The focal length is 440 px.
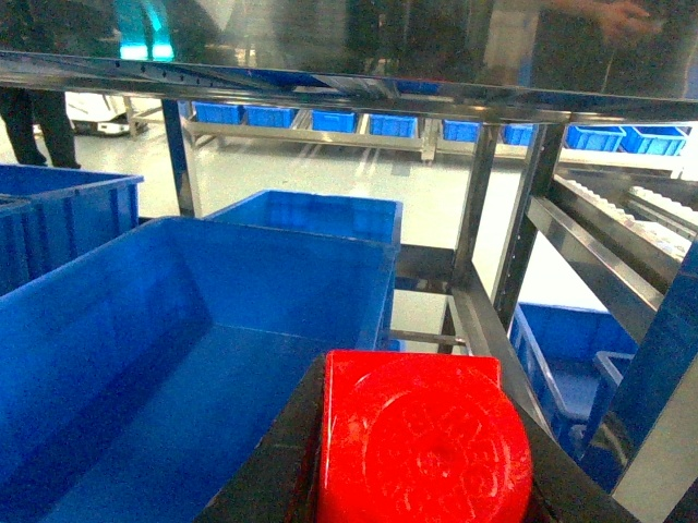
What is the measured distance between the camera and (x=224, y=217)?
0.768 meters

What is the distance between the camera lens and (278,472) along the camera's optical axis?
2.46 inches

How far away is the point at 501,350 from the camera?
0.670m

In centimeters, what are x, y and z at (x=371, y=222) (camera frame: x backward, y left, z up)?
(-100.4, -4.2, 11.6)

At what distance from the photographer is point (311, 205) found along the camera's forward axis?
1.008 m

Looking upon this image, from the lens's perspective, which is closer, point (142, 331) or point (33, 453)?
point (33, 453)

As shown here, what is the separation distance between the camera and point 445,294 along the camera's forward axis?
0.973 meters

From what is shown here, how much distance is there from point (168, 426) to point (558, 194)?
2.486ft

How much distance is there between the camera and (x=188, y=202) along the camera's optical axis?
100.8 centimetres

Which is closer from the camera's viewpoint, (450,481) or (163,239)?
(450,481)

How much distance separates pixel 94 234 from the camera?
0.916 m

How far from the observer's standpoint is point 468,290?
0.917m

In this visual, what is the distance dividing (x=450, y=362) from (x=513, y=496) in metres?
0.021

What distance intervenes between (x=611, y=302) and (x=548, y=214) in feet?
0.931

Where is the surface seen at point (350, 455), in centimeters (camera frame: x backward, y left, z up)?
(-6.4, 0.0, -2.7)

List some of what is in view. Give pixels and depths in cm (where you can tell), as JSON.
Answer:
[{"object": "shelf rail", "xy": [327, 94]}, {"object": "steel shelf", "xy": [479, 218], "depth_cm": 94.5}, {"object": "red block", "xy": [420, 447], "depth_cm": 6.5}, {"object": "big dark blue crate", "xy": [164, 350], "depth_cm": 58.1}]

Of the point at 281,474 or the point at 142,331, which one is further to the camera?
the point at 142,331

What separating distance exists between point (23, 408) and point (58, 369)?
0.044m
